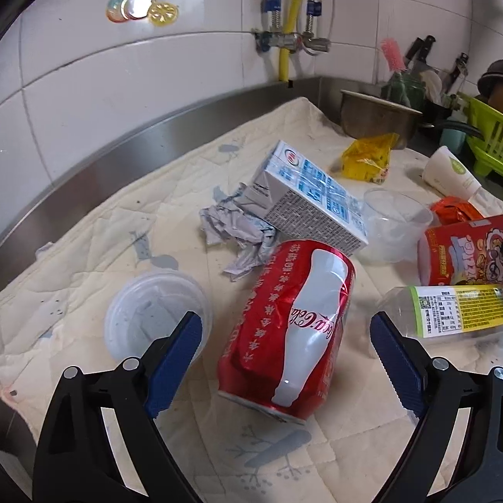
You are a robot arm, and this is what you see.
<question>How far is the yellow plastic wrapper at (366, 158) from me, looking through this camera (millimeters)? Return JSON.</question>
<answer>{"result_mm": 306}</answer>
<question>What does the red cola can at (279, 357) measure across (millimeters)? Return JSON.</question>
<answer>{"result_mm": 57}</answer>
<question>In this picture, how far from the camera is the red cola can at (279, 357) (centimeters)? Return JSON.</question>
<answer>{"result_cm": 10.4}</answer>
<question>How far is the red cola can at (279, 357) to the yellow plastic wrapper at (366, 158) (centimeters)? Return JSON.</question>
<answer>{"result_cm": 29.5}</answer>
